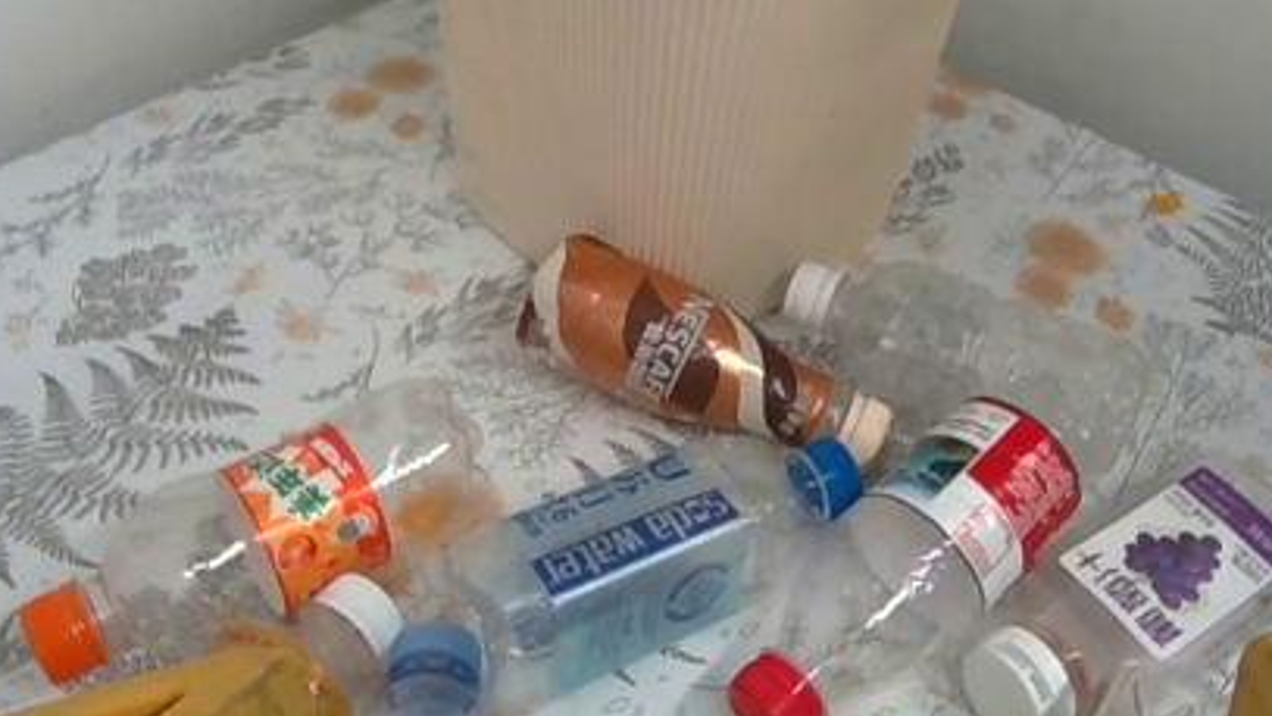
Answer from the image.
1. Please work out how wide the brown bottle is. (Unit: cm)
5.2 centimetres.
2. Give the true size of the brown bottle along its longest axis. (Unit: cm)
16.1 centimetres.
